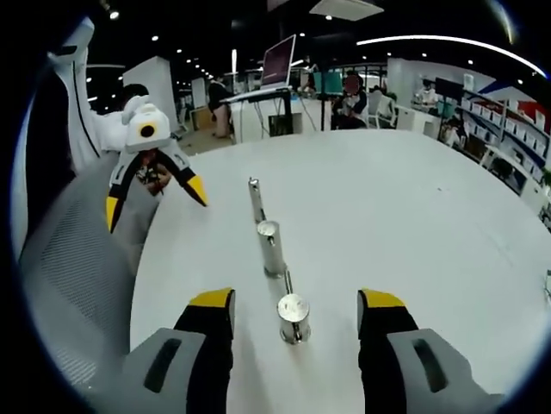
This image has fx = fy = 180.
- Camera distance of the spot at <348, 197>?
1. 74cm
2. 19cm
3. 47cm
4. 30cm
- 4
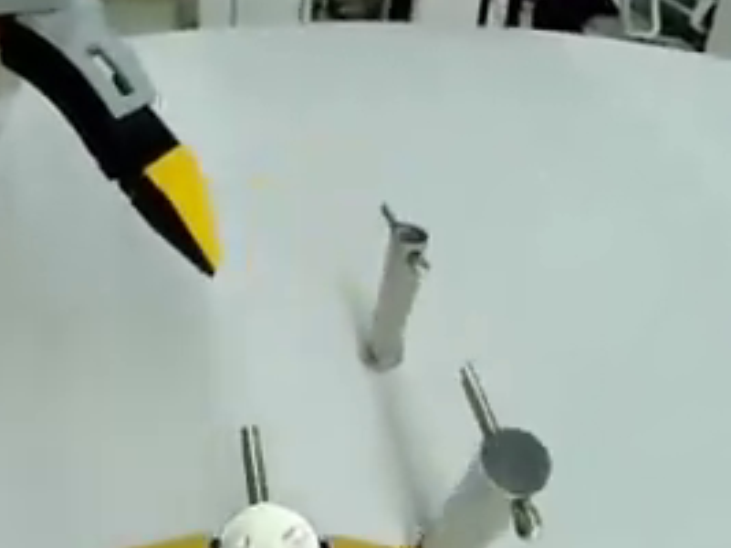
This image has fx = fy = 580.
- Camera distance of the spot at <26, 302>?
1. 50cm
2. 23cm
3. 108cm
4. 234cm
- 2
